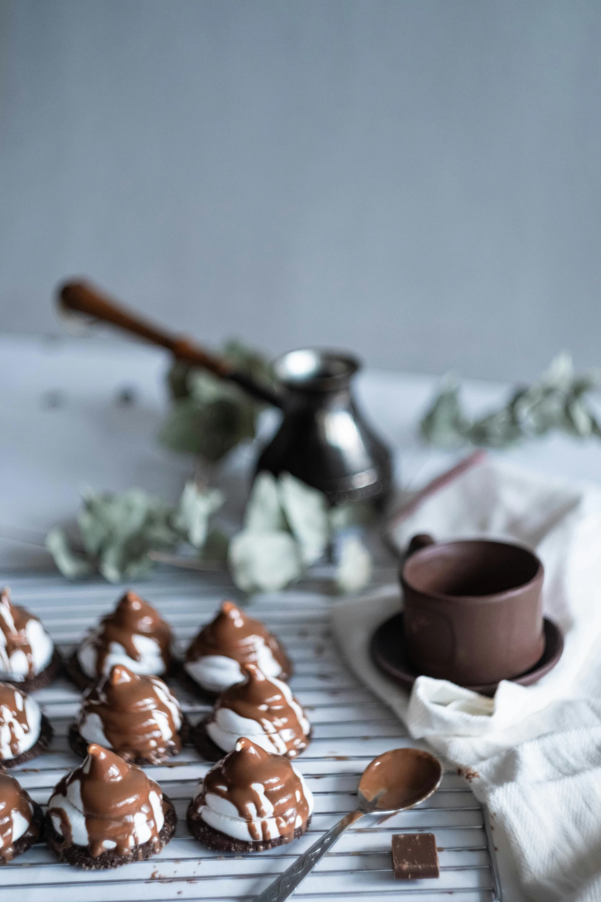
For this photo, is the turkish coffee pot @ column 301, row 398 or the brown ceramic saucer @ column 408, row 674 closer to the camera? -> The brown ceramic saucer, it seems.
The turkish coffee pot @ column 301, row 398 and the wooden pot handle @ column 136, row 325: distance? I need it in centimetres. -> Somewhere around 17.0 cm.
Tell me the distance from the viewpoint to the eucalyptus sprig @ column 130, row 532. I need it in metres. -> Somewhere near 0.914 m.
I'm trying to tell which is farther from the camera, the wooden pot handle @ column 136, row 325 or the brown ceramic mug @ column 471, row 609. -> I'd go with the wooden pot handle.
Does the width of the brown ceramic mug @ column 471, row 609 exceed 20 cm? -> no
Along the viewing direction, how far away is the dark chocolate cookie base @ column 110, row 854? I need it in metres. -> Depth: 0.684 m.
